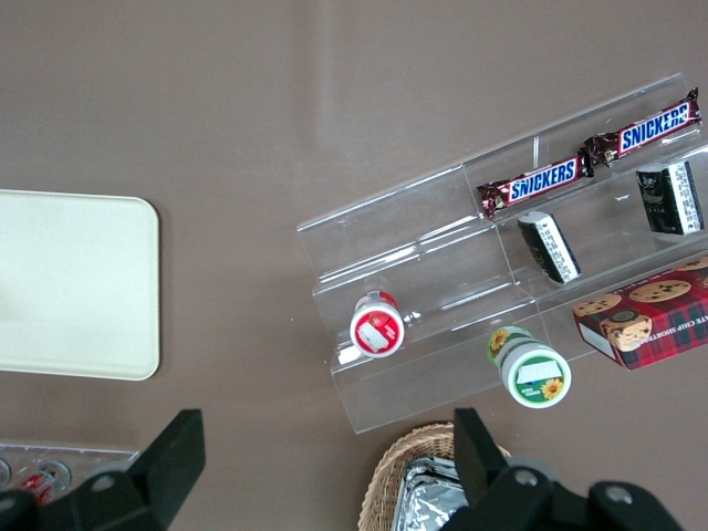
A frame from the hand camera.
Say the depth of point (502,298). Tell me briefly.
Depth: 568 millimeters.

What's the camera depth reading for point (615,319)? Tell me briefly.
372 millimeters, roughly.

Point (512,413) — depth? Tell me briefly.
601 millimeters.

Depth estimate for point (173,278), please. Tell me briefly.
I'd estimate 597 millimeters.

Estimate depth: point (346,61). Tell me briefly.
544 millimeters.

Need depth of point (331,166) from the camera. Tell me briefly.
Roughly 565 millimeters from the viewpoint.

How far is point (313,358) from where the picture was taken? Tell me briefly.
Close to 603 millimeters.

